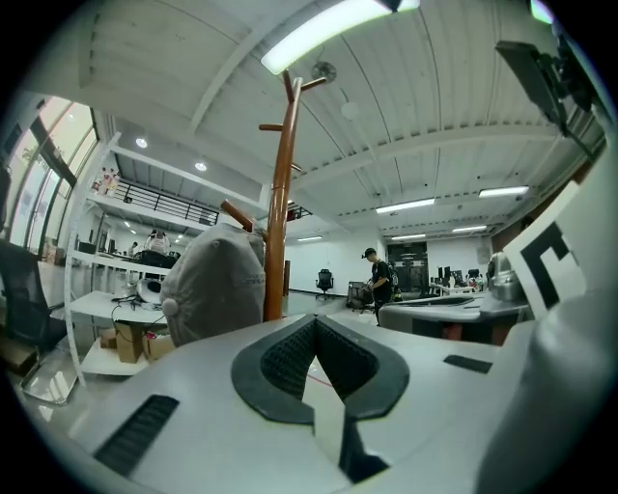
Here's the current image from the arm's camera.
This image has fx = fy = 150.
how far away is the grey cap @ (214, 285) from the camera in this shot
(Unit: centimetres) 12.7 centimetres
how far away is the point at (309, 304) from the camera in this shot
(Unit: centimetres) 390.4 centimetres
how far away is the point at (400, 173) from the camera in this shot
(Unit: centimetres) 218.5 centimetres
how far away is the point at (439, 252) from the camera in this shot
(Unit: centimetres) 441.5 centimetres
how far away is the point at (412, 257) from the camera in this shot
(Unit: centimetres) 499.2 centimetres
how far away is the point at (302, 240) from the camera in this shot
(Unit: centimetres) 558.9 centimetres
